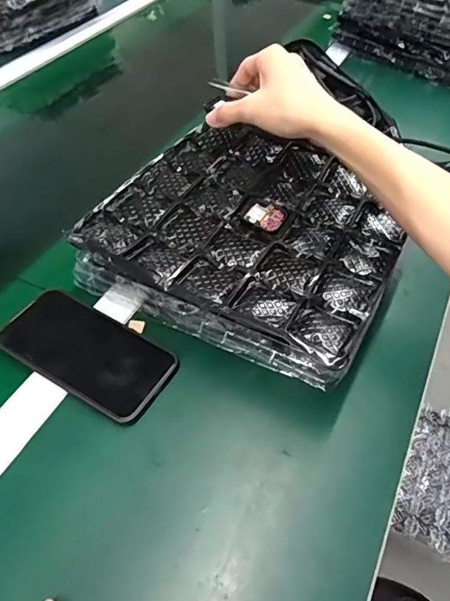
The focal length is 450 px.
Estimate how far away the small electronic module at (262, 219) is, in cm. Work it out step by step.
Edge pixels: (249, 208), (282, 224)
Actual size ≈ 3.8 cm
Apparent size = √((282 - 249)² + (224 - 208)²) = 37 px
Depth = focal length · actual size / apparent size = 450 · 3.8 / 37 = 46.2 cm
